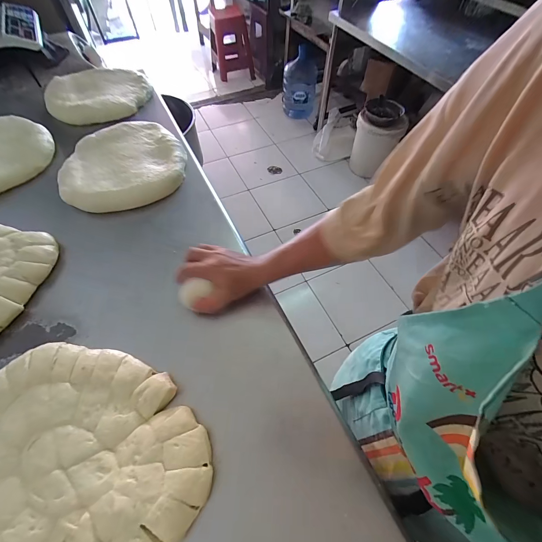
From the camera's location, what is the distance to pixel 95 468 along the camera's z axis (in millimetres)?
341

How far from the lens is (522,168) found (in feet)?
0.550

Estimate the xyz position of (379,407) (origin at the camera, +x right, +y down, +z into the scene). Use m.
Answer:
(0.173, 0.216, 0.443)

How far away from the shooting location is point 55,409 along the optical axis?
14.49 inches

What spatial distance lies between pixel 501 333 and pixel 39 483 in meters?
0.498

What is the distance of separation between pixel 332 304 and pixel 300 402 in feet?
3.278

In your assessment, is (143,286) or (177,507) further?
(143,286)

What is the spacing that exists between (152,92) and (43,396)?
816mm

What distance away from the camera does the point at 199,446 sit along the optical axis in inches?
13.99

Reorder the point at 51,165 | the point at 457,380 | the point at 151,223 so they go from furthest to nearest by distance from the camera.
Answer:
the point at 51,165
the point at 151,223
the point at 457,380

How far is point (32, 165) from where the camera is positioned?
0.640m

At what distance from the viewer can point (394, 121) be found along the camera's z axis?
1.779 metres

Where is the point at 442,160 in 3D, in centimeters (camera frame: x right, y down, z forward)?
(13.8, -9.0, 22.5)

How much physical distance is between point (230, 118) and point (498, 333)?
105.80 inches

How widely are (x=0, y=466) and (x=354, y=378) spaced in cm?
53.5

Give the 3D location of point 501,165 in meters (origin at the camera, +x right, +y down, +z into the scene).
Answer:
(0.148, -0.068, 0.179)

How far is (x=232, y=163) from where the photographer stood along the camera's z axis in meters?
2.044

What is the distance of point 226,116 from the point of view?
243.2cm

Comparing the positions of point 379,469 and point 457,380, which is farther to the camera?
point 379,469

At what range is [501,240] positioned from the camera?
0.185 m

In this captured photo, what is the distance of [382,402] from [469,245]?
0.321m

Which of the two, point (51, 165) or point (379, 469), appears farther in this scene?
point (51, 165)

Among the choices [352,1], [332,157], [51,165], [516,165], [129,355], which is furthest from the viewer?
[332,157]
